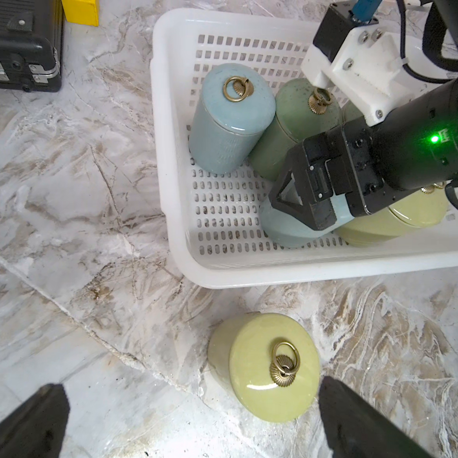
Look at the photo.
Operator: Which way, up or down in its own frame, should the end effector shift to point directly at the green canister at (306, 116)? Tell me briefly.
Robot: Move the gripper up.
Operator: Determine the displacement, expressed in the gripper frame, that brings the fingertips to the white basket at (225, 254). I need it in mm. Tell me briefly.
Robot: It's 38mm right, 66mm down and 215mm forward.
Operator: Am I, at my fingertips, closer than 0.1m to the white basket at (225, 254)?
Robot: Nope.
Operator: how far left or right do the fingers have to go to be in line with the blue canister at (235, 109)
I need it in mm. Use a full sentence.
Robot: In the left-right direction, the blue canister at (235, 109) is displaced from the claw by 40mm right.
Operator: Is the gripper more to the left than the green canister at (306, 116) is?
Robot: Yep.
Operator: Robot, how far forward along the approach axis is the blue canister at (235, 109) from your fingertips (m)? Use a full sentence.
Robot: Measured along the approach axis, the fingertips are short of the blue canister at (235, 109) by 0.219m.
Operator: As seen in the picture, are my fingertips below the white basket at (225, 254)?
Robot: Yep.
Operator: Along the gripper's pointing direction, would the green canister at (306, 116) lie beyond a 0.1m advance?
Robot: Yep.
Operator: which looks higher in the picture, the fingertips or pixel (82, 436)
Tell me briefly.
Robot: The fingertips are higher in the picture.
